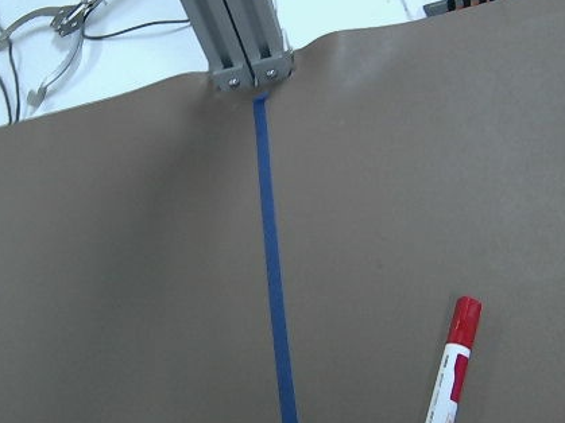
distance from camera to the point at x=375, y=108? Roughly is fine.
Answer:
49 cm
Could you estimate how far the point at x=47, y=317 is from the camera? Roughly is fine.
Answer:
47 cm
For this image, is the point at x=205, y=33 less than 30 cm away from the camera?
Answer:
no
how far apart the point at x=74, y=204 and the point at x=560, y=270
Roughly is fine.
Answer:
37 cm
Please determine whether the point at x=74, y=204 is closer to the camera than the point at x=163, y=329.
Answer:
no
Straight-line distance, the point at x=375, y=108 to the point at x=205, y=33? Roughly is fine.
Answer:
14 cm
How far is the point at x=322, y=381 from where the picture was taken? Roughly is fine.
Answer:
39 cm
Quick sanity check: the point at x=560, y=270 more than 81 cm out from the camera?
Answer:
no
